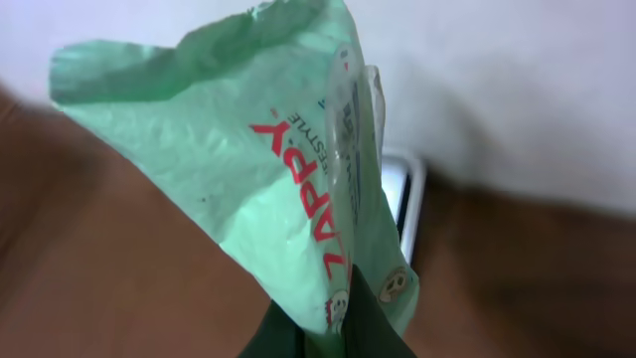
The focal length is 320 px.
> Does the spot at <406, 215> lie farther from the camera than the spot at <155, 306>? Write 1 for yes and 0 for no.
0
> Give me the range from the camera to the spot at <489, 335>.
~0.25 meters.
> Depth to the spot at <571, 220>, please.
~0.28 meters.
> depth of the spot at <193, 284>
~0.33 meters.
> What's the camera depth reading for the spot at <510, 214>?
~0.30 meters.
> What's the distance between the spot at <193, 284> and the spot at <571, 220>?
~0.36 meters.
